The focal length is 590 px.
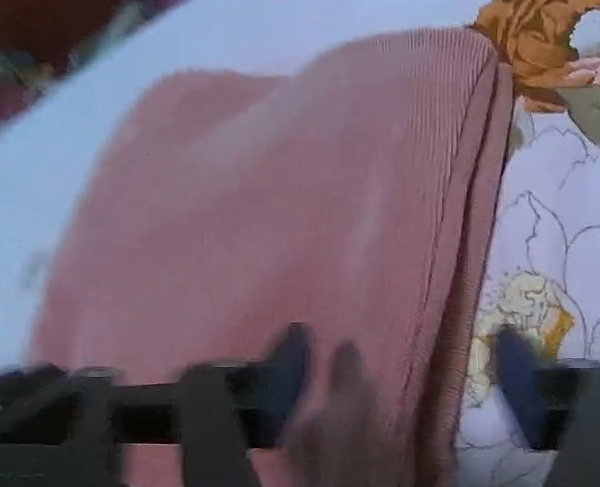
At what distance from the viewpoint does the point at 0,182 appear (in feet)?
2.13

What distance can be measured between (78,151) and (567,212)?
0.45m

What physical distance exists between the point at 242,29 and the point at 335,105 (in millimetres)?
222

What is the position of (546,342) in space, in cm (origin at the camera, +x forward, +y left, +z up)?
(16.8, -7.5, -3.2)

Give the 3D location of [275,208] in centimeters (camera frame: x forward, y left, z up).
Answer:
(21.3, 0.9, 1.3)

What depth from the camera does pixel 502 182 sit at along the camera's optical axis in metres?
0.21

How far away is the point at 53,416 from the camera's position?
0.08 metres

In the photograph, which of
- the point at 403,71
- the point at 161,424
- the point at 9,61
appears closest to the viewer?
the point at 161,424

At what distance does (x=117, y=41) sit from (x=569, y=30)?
141.3 cm

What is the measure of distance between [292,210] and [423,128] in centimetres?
5.4

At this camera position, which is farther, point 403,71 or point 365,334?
point 403,71

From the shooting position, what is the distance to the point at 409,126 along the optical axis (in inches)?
7.76

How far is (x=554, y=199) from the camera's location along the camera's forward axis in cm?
19.0

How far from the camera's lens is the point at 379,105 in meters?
0.21

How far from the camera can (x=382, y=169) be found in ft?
0.63

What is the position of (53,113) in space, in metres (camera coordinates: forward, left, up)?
(0.647, 0.299, 0.147)

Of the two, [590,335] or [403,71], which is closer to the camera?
[590,335]

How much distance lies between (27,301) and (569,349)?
397 millimetres

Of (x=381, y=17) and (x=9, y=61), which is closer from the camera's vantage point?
(x=381, y=17)

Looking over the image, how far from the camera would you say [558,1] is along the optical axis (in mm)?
230

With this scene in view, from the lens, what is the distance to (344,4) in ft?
1.09

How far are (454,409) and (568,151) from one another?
104 mm

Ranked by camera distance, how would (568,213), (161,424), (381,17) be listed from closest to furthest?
(161,424), (568,213), (381,17)
